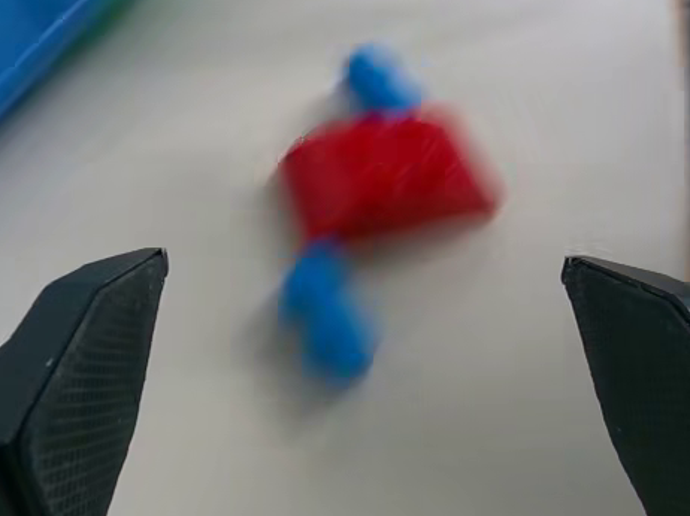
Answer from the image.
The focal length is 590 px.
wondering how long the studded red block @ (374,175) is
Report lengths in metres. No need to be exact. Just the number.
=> 0.05
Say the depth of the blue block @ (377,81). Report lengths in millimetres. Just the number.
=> 196
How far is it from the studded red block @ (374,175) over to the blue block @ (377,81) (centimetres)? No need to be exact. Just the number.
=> 5
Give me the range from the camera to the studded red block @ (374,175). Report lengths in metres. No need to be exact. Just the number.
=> 0.17
